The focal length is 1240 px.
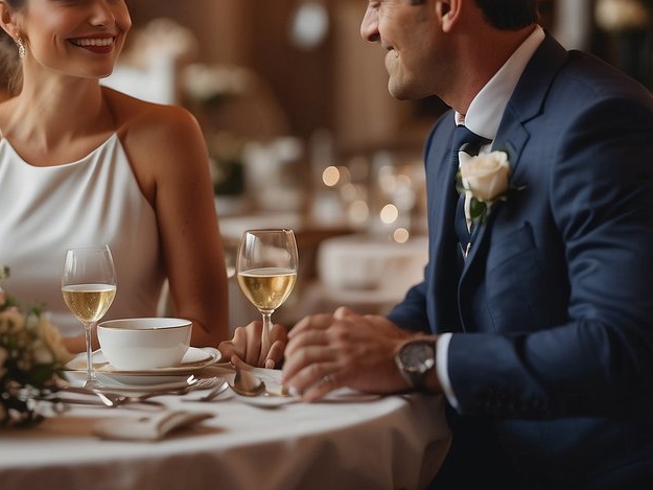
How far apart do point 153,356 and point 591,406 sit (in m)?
0.69

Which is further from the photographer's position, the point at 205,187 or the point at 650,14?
the point at 650,14

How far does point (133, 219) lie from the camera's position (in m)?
2.80

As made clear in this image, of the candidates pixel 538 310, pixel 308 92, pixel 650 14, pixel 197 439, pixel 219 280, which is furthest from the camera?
pixel 308 92

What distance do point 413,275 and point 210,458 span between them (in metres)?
2.64

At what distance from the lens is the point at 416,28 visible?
2111 millimetres

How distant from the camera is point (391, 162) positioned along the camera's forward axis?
17.6ft

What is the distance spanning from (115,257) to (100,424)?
1090 millimetres

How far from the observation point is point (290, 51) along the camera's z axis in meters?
9.60

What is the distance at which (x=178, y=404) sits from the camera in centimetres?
190

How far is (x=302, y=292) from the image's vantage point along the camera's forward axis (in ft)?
15.3

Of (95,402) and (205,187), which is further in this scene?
(205,187)

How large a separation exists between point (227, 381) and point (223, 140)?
3774 millimetres

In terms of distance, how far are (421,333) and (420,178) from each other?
3.03 meters

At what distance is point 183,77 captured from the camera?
24.1 ft

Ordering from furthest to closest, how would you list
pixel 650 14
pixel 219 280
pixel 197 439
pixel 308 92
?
pixel 308 92, pixel 650 14, pixel 219 280, pixel 197 439

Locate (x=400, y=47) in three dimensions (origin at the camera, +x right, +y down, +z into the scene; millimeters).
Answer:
(128, -341, 2140)

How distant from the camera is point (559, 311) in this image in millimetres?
2000

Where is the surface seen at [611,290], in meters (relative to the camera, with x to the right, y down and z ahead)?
(0.41, 0.07, 1.84)

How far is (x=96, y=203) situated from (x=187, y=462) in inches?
50.8

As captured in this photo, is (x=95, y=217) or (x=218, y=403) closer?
(x=218, y=403)

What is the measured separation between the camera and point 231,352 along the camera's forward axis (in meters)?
2.24

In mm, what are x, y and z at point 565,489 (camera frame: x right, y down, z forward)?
(385, 394, 2069)
